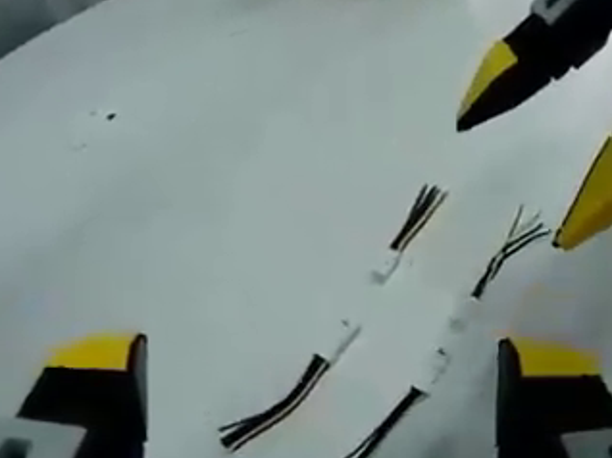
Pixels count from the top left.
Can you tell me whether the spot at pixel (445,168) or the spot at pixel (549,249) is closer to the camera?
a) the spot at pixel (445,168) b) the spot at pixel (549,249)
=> b)
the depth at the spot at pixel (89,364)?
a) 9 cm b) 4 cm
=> a)
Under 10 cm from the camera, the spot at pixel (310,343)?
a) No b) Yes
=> a)
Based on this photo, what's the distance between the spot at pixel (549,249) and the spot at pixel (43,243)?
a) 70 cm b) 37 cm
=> b)
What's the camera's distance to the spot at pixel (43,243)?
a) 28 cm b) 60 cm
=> a)
